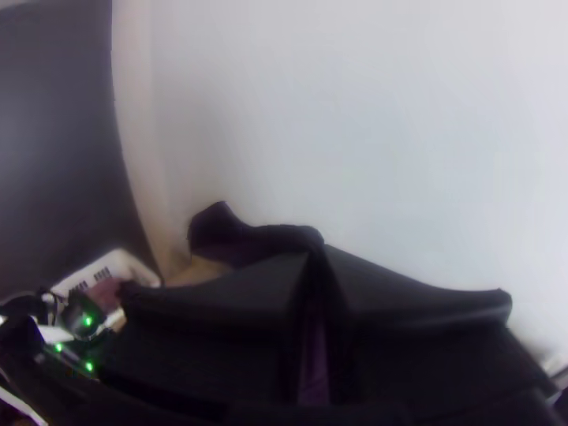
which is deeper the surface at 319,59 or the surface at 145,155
surface at 145,155
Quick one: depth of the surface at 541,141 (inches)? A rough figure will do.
12
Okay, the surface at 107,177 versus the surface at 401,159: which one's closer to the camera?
surface at 401,159
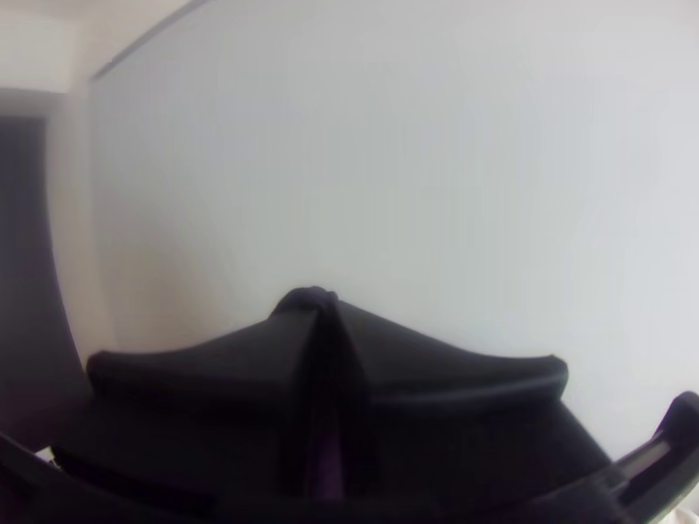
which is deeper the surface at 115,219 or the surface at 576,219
surface at 115,219
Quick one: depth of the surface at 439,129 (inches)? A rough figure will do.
20
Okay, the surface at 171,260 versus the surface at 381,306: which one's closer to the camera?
surface at 381,306
